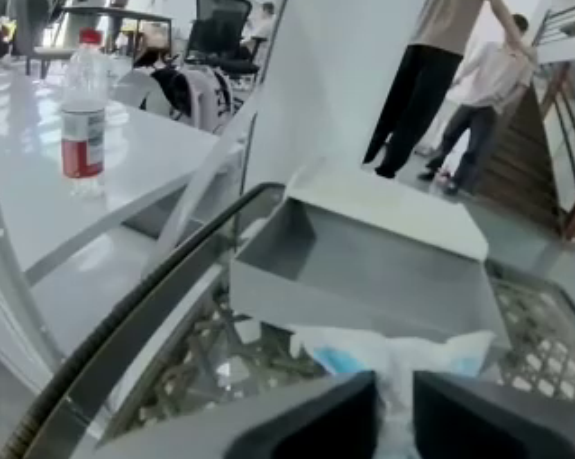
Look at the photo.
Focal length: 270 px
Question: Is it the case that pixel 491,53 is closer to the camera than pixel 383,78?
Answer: No

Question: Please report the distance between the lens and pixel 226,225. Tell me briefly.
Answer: It's roughly 34.5 cm from the lens.

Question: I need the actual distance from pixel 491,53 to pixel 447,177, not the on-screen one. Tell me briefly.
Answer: About 113.0 cm.

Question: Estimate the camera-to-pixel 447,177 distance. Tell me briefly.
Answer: 213.0 cm from the camera.

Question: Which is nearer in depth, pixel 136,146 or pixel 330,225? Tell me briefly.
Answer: Pixel 330,225.

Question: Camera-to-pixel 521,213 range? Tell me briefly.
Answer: 204.8 cm.

